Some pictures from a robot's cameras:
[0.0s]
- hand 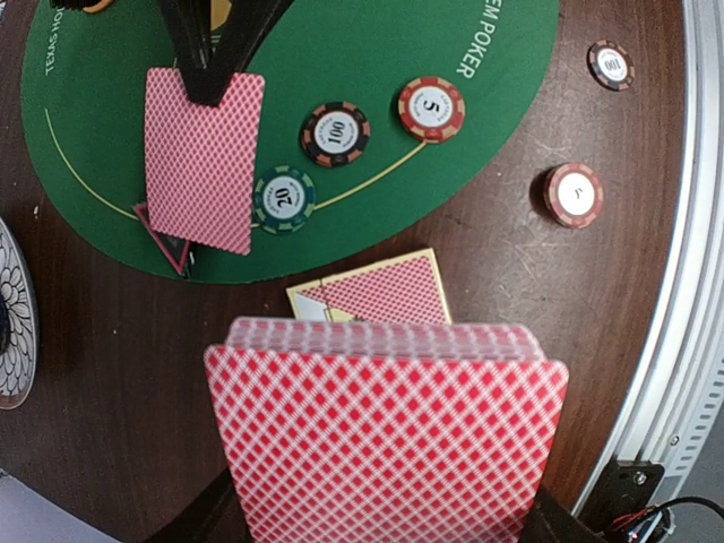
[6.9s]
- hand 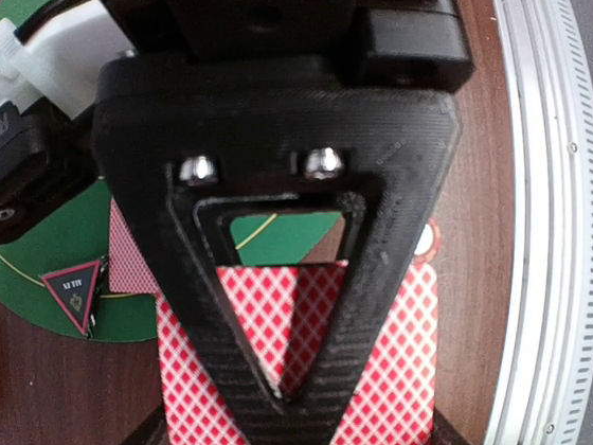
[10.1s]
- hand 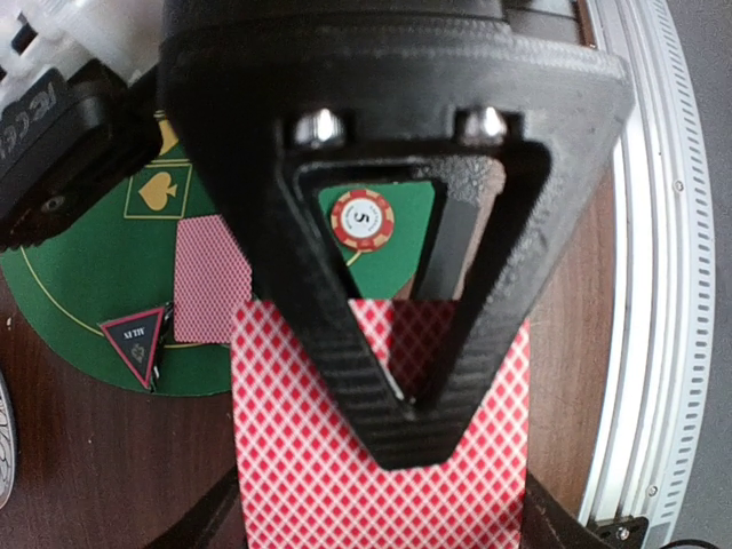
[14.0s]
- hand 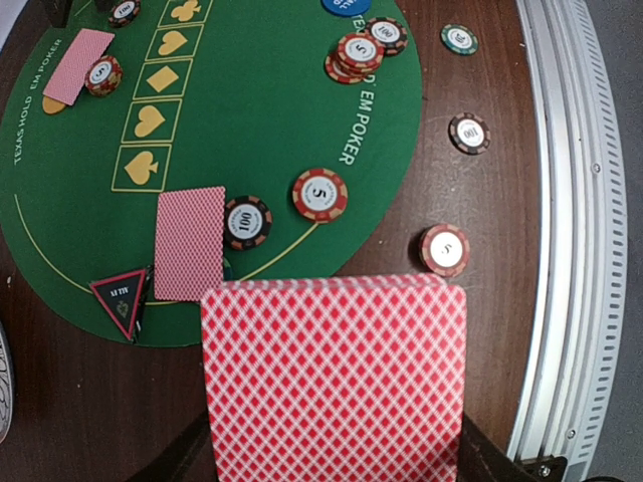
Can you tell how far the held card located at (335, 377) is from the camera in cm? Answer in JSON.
{"estimate_cm": 7.4}
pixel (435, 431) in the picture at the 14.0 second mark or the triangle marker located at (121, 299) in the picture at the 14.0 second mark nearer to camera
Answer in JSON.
{"estimate": "pixel (435, 431) in the picture at the 14.0 second mark"}
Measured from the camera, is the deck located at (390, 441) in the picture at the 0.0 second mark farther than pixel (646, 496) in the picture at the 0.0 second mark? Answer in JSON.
{"estimate": false}
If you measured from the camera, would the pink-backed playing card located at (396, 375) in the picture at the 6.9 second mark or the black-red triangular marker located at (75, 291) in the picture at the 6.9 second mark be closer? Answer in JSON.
{"estimate": "pink-backed playing card"}
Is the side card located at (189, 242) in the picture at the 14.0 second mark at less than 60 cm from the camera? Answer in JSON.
{"estimate": true}
